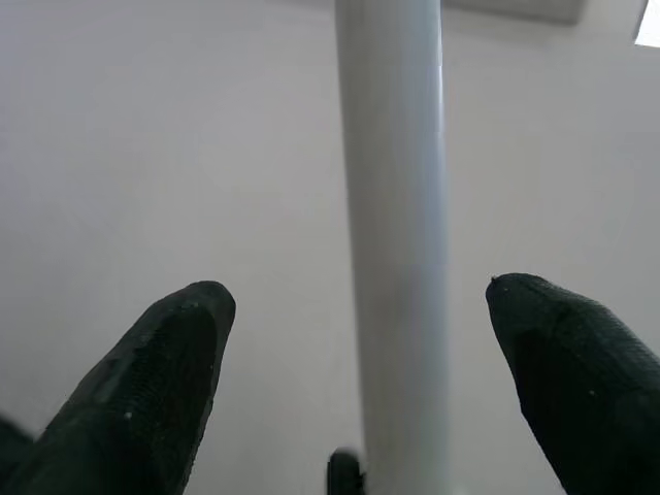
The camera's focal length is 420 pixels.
Q: Checking: how far is the surface at (x=582, y=309) from the surface at (x=615, y=350)?
A: 0.008m.
Q: How far from the camera would you say the surface at (x=615, y=350) is?
A: 0.066m.
Q: Is the surface at (x=514, y=336) less than 0.1m from the camera?
A: Yes.
Q: I need the actual distance from the surface at (x=572, y=471) to the surface at (x=645, y=387), not the on-screen one.
A: 0.019m.
Q: i need the depth for the surface at (x=171, y=393)
A: 0.066m.
Q: Give me the depth of the surface at (x=572, y=471).
A: 0.068m.
